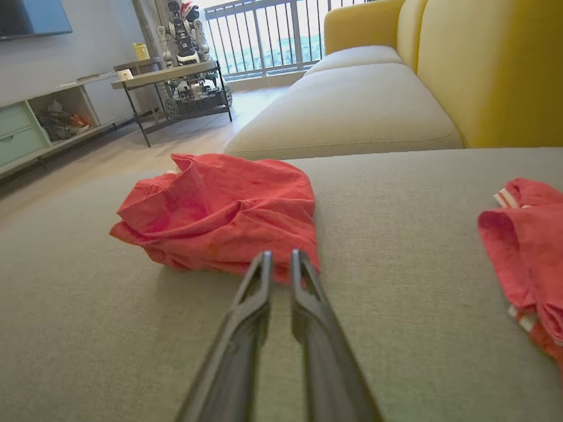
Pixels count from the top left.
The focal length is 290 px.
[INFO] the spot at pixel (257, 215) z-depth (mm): 222
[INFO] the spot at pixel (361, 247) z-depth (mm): 251
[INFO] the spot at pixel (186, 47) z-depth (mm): 2818
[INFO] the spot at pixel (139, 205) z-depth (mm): 234
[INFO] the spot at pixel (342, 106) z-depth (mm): 821
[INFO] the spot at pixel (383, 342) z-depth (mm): 179
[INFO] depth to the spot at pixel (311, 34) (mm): 3701
